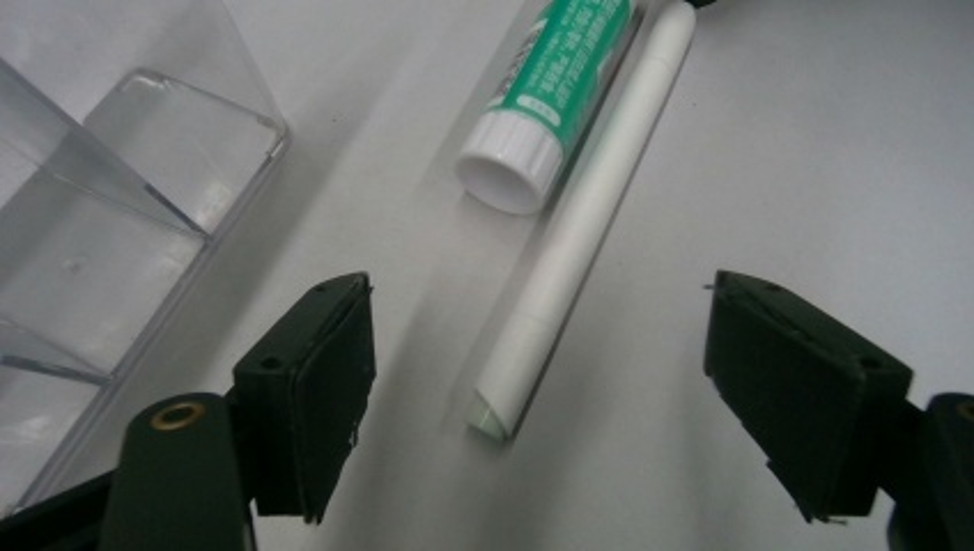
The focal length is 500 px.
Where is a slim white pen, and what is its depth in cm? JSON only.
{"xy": [586, 230], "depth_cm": 13.2}
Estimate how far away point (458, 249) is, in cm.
13.6
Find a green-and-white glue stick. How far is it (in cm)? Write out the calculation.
Position in the image: (557, 86)
Opposite edges: (509, 76), (588, 117)
Size in the image = sqrt((588 - 509)^2 + (117 - 76)^2) = 89 px
Actual size: about 2.5 cm
Depth = focal length * actual size / size in the image = 500 * 2.5 / 89 = 14.0 cm
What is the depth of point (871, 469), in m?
0.06
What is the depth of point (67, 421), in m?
0.12
